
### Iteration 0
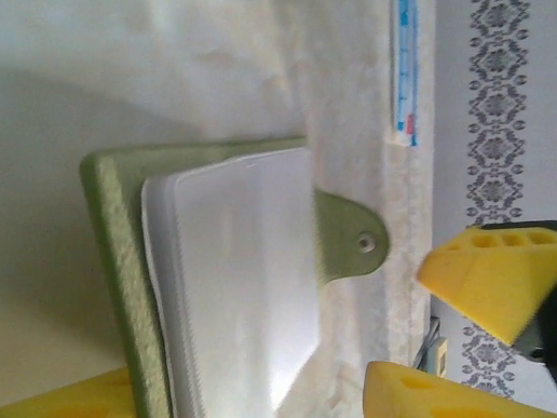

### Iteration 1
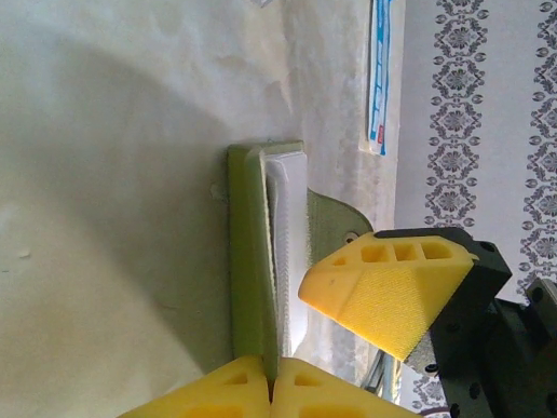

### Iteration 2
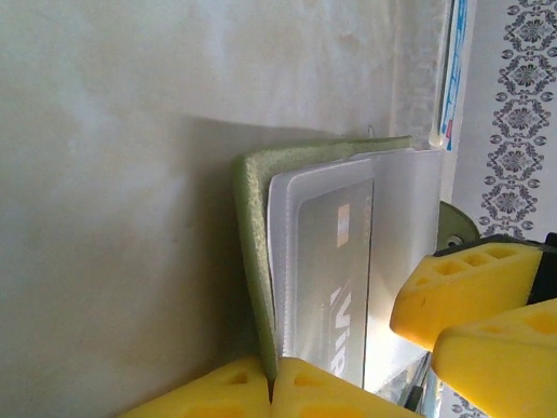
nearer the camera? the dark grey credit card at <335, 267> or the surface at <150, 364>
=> surface at <150, 364>
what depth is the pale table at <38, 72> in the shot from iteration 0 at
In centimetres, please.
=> 8.9
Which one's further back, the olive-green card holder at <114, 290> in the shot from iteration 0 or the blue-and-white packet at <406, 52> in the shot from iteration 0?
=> blue-and-white packet
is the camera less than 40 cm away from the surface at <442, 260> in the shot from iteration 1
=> yes
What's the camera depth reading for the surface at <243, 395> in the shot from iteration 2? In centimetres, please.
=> 7.2
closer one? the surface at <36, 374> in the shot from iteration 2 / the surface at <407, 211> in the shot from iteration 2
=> surface at <36, 374> in the shot from iteration 2
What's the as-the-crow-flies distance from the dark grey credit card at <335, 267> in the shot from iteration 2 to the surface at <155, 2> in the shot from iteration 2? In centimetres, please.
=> 7.5
